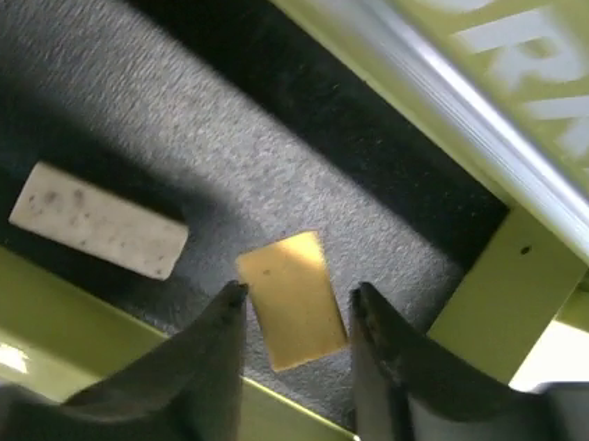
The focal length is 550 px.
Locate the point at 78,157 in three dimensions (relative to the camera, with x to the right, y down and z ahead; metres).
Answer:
(-0.077, -0.022, 0.195)

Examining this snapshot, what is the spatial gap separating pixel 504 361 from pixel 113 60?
7.27 inches

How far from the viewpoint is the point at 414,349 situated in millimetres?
95

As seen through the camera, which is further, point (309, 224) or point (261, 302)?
point (309, 224)

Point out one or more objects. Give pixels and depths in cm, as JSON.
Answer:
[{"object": "pale speckled block", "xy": [99, 221], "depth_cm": 19.3}]

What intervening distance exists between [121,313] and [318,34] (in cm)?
13.0

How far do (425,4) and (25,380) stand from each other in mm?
131

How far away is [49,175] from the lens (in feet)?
0.610

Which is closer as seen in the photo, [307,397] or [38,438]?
[38,438]

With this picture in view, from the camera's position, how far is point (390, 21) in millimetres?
90

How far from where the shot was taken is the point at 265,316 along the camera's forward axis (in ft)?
0.452

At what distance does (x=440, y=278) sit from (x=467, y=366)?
0.168 m

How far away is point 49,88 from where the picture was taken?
7.48 inches

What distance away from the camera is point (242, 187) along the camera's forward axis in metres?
0.219

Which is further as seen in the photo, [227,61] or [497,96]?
[227,61]

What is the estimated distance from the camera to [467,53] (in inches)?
3.41

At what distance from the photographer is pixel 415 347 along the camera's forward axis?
9.6 cm

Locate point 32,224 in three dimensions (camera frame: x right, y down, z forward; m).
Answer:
(-0.089, 0.001, 0.187)
